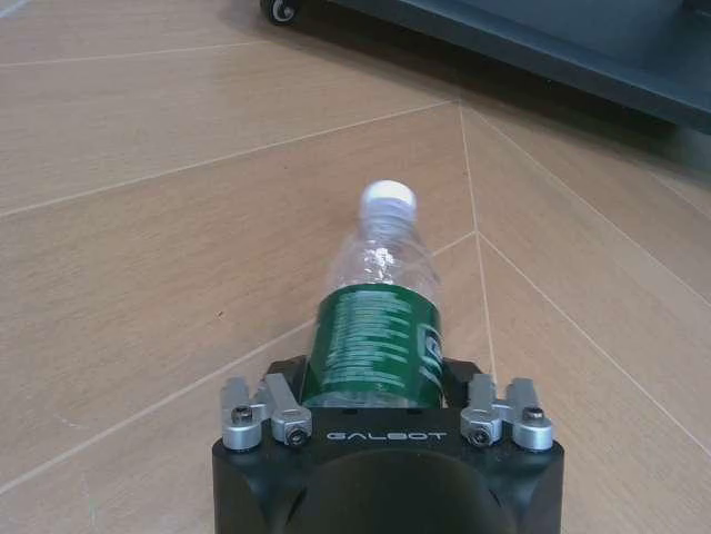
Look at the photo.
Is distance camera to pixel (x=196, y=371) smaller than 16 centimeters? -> No.
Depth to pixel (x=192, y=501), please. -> Approximately 18.5 centimeters.
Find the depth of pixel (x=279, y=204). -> Approximately 30.7 centimeters.
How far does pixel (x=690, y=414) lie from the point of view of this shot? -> Approximately 28.3 centimeters.
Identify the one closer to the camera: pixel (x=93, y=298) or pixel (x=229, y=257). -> Pixel (x=93, y=298).
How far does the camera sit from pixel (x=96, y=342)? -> Approximately 21.3 centimeters.
